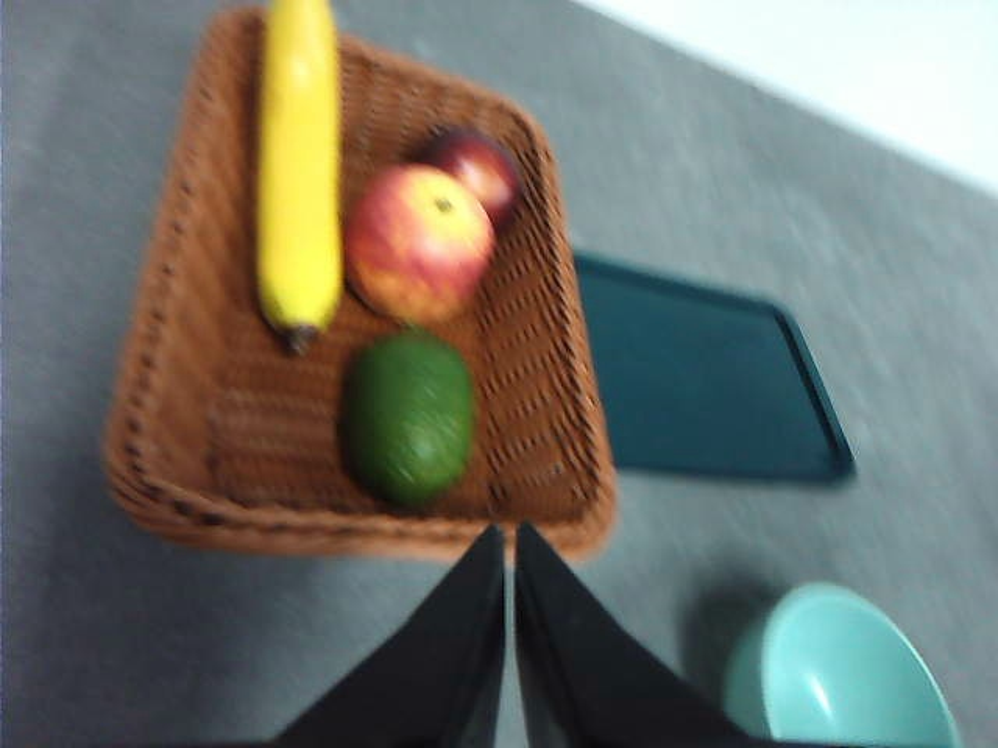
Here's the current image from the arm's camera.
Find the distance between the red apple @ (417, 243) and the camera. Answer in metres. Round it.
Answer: 0.32m
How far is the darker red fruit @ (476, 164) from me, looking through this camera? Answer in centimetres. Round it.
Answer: 37cm
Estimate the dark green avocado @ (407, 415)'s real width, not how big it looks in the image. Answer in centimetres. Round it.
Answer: 6cm
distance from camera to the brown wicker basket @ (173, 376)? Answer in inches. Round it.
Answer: 10in
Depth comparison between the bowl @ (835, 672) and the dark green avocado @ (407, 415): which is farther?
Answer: The bowl
